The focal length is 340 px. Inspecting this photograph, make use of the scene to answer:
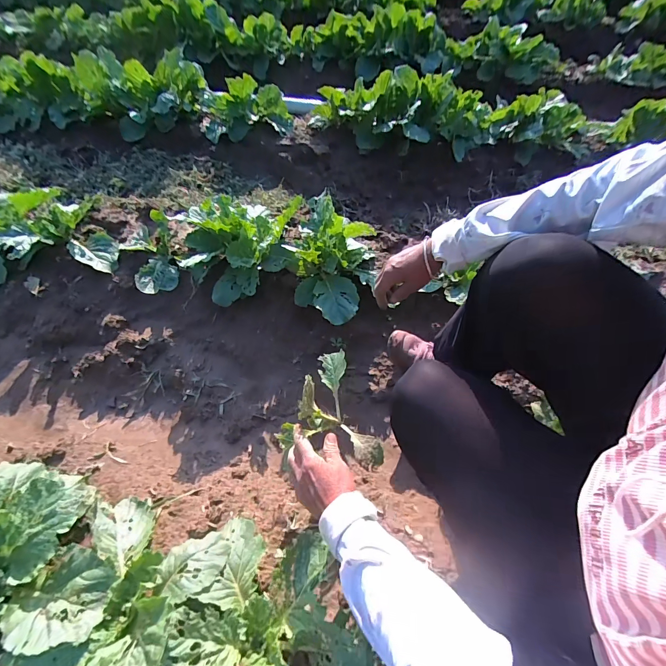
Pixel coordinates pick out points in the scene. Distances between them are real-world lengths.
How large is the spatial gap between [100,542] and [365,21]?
6.398 ft

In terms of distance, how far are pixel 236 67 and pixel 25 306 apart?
154.4 centimetres

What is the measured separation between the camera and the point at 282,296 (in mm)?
796

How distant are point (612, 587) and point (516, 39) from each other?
64.26 inches

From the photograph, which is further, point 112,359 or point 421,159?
point 421,159

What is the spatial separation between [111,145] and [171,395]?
994mm

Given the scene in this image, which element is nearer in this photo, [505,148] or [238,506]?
[238,506]

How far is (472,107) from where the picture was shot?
1056mm

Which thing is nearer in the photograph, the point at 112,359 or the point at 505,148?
the point at 112,359

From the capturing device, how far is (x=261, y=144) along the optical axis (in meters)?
1.165

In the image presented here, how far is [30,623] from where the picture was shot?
41.3cm

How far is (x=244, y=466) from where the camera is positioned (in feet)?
2.141

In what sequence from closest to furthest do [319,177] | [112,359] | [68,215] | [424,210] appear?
1. [112,359]
2. [68,215]
3. [424,210]
4. [319,177]

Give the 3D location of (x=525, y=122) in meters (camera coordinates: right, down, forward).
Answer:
(0.568, -0.619, 1.007)

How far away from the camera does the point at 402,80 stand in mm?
1036

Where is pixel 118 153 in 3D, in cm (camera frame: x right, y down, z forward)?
(-74.4, -62.0, 118.3)

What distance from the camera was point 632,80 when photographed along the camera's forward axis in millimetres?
1262

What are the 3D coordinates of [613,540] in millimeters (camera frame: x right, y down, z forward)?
(181, 134, 213)

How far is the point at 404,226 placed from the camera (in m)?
1.006

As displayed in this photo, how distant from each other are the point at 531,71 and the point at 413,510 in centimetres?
154.3

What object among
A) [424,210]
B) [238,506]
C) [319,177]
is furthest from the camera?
[319,177]

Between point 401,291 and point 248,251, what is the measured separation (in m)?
0.414

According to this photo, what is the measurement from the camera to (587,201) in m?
0.346
